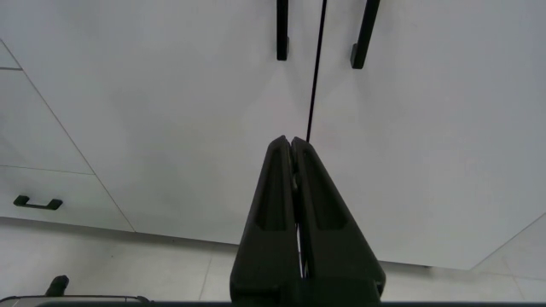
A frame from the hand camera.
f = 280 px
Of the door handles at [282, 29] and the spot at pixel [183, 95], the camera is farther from the spot at pixel [183, 95].
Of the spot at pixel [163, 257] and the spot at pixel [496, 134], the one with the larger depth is the spot at pixel [163, 257].
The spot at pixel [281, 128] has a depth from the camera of 0.37m.
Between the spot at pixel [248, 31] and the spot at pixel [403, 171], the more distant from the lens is the spot at pixel [403, 171].
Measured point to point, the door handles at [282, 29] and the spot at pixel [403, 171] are 0.27m apart.
